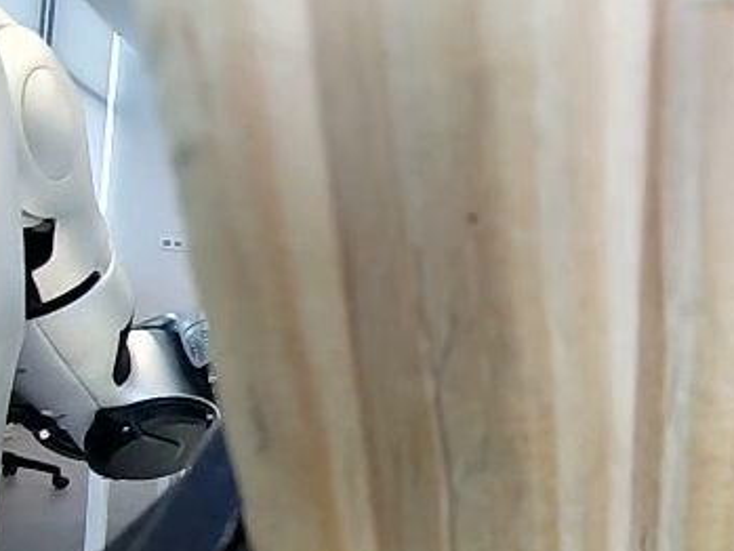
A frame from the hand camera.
From where the picture was taken, pixel (102, 427) is about 43 centimetres away.
Pixel (461, 484) lies at roughly 6 centimetres from the camera.
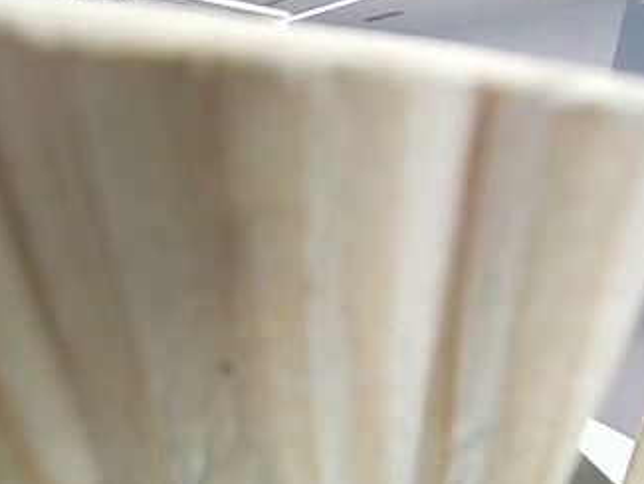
From where the picture was taken, pixel (199, 471) is about 4 centimetres away.
Pixel (119, 344) lies at roughly 4 centimetres from the camera.
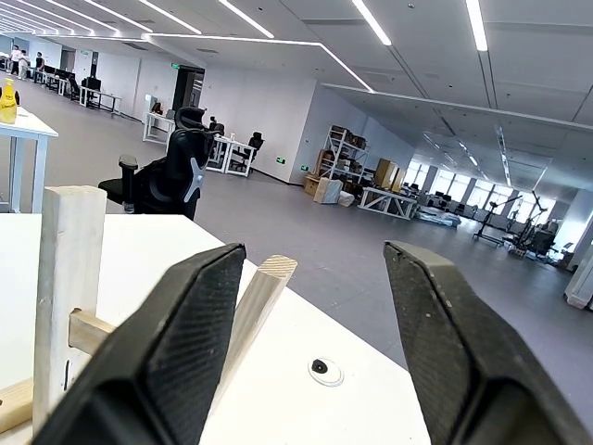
From where the picture was taken, pixel (305, 409) is about 37 centimetres away.
Pixel (208, 359) lies at roughly 8 centimetres from the camera.
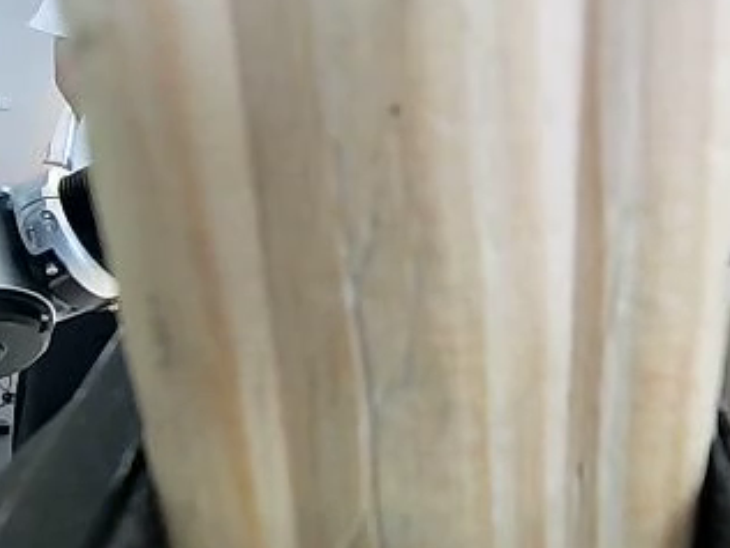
From where the picture was taken, pixel (257, 200) is about 5 centimetres away.
Pixel (70, 408) lies at roughly 7 centimetres from the camera.
